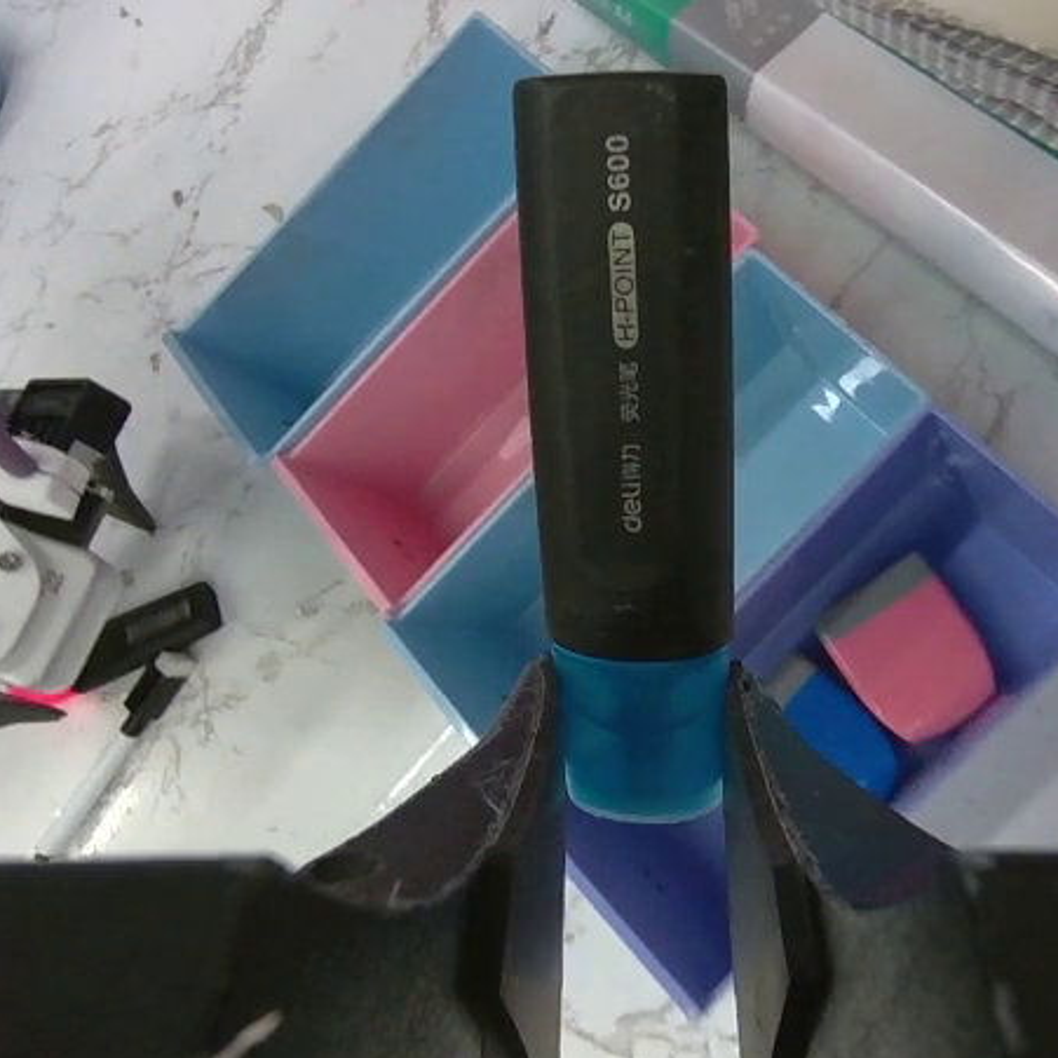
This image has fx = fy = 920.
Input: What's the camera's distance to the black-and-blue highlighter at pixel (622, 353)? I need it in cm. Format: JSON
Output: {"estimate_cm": 10.7}
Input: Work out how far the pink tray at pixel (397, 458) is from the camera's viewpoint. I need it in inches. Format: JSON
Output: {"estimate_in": 14.0}
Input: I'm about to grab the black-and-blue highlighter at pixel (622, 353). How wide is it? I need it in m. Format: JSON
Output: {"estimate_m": 0.025}
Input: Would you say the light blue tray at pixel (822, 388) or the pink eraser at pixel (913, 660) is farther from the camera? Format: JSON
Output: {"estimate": "light blue tray"}
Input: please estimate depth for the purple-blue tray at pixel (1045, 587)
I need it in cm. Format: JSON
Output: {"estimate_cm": 30.4}
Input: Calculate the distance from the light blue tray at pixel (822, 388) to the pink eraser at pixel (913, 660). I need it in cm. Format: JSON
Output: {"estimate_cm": 10.8}
